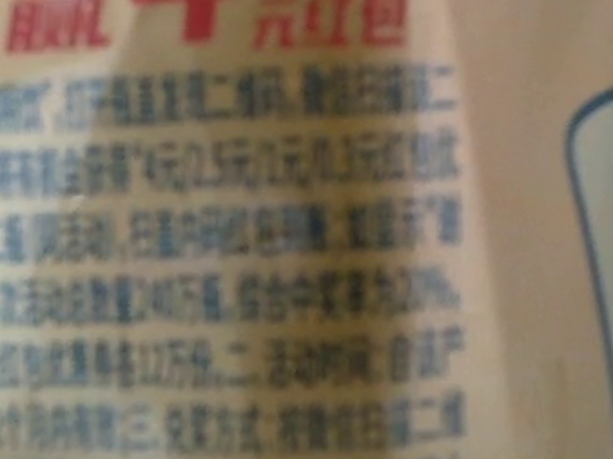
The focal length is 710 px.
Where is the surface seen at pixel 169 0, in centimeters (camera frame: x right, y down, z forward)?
(-1.0, -1.8, 5.3)

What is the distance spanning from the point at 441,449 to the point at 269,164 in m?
0.03

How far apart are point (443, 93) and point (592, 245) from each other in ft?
0.06

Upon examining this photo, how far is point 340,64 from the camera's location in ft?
0.17

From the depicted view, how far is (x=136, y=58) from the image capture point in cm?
5.3

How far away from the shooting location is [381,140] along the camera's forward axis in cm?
5.4

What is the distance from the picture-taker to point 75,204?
54mm

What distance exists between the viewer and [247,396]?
55 mm

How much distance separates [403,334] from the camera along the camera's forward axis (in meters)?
0.06

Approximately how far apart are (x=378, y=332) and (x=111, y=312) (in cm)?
2.0

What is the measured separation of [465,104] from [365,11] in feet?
0.04

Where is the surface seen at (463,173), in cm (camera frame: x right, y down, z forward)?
(1.2, -0.4, 5.5)

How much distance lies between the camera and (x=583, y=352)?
59 mm

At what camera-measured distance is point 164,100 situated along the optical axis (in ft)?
0.17
